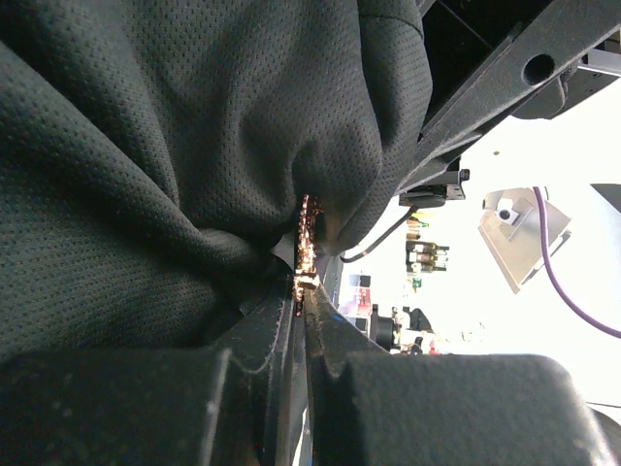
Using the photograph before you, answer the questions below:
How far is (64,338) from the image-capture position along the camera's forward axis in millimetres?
71

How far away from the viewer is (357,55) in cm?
9.6

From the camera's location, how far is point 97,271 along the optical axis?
0.08 m

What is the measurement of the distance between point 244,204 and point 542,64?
105 millimetres

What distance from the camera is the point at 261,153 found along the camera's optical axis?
10.3 centimetres

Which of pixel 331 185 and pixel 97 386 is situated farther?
pixel 331 185

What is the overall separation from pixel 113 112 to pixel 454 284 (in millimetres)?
2795

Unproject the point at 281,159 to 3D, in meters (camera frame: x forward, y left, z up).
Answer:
(0.103, 0.006, 0.021)

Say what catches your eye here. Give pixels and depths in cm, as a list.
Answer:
- shirt (147, 146): 8.1 cm
- brooch (308, 228): 12.7 cm

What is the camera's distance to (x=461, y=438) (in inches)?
1.13

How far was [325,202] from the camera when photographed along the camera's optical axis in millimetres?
118

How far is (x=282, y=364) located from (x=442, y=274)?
2.79 metres

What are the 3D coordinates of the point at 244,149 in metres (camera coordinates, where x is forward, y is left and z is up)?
(0.101, 0.016, 0.023)

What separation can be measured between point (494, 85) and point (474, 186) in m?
0.35

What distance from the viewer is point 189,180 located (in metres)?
0.10

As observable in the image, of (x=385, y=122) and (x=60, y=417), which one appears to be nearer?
(x=60, y=417)

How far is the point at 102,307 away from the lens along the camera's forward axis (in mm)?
79

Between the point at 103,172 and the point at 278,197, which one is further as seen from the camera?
the point at 278,197
